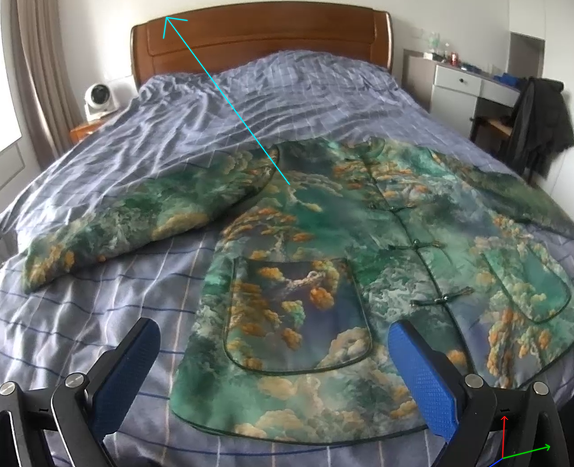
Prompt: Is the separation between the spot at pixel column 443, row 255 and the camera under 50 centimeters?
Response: yes

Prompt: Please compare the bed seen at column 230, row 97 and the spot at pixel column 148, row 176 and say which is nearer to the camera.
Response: spot at pixel column 148, row 176

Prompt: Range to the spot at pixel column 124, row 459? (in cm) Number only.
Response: 15.9

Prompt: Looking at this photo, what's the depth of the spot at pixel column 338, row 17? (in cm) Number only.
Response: 143.8

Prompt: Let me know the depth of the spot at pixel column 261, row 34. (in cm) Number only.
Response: 146.4

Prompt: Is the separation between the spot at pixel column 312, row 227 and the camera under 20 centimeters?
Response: no

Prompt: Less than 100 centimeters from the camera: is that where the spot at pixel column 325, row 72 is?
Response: no

